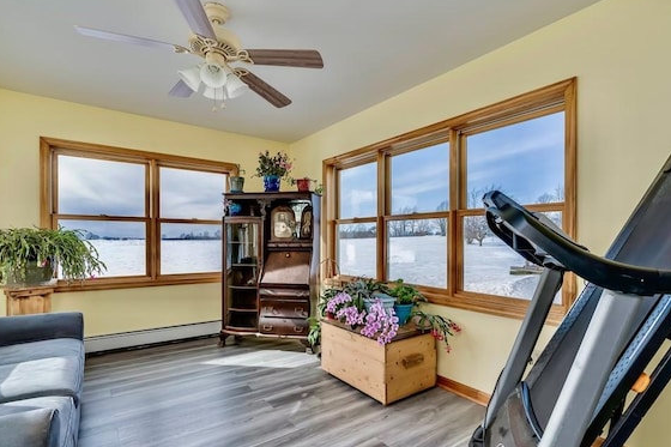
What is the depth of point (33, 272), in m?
2.637
